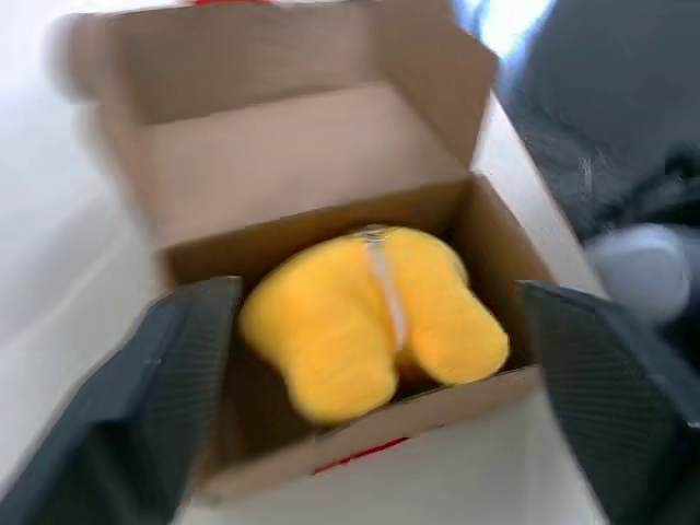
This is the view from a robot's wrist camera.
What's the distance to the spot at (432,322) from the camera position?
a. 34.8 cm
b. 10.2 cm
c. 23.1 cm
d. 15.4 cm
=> d. 15.4 cm
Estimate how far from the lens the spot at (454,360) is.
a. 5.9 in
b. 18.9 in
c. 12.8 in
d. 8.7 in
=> a. 5.9 in
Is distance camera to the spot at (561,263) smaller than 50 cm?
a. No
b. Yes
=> b. Yes
